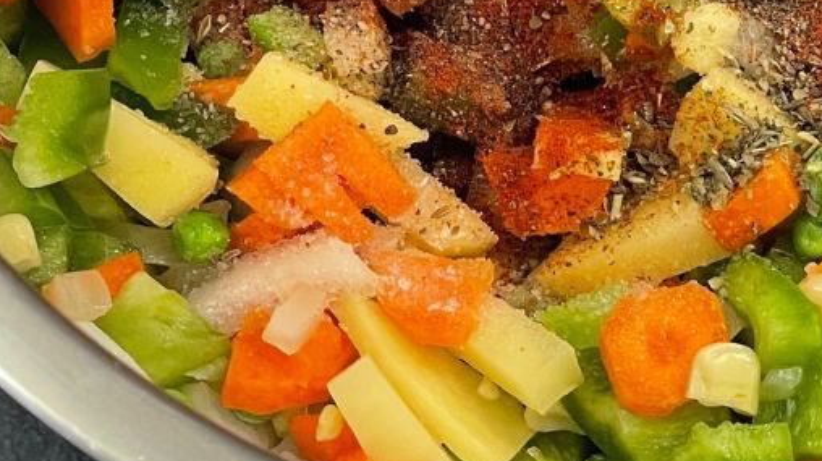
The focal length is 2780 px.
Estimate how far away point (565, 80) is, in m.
0.399
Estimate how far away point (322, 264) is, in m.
0.365
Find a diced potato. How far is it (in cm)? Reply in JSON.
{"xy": [306, 94], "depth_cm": 37.3}
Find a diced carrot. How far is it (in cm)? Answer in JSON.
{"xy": [324, 178], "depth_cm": 37.0}
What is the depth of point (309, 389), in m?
0.355
